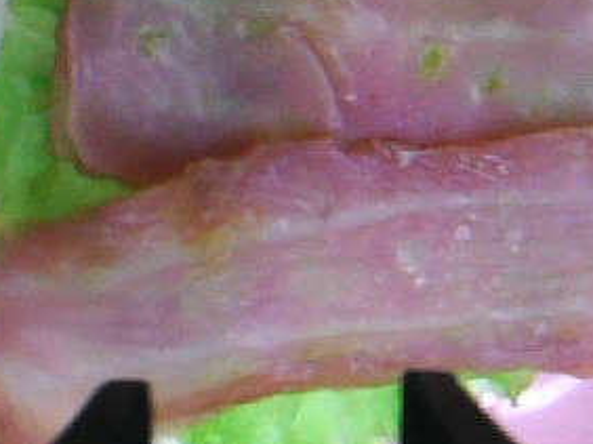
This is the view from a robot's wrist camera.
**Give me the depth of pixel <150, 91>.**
15 centimetres

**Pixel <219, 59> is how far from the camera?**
16 centimetres

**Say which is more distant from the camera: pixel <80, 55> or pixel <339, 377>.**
Pixel <339, 377>

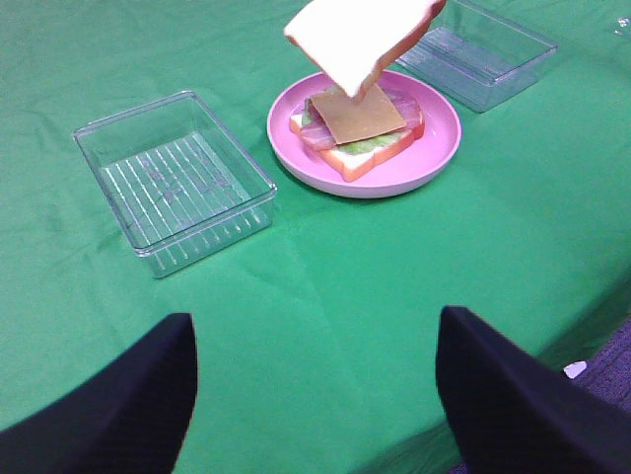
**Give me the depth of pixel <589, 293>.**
43 centimetres

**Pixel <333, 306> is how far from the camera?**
41 centimetres

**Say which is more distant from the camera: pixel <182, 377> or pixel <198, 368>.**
Pixel <198, 368>

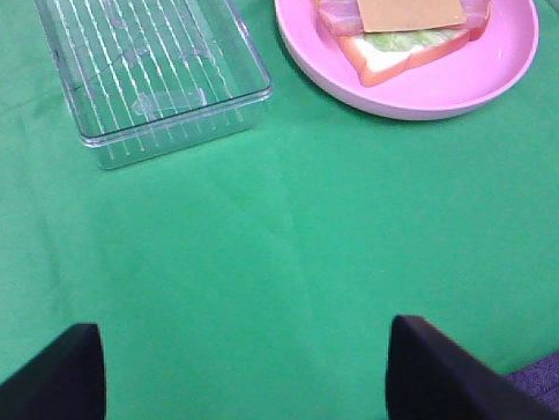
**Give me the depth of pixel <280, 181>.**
41 centimetres

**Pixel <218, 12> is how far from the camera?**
45 centimetres

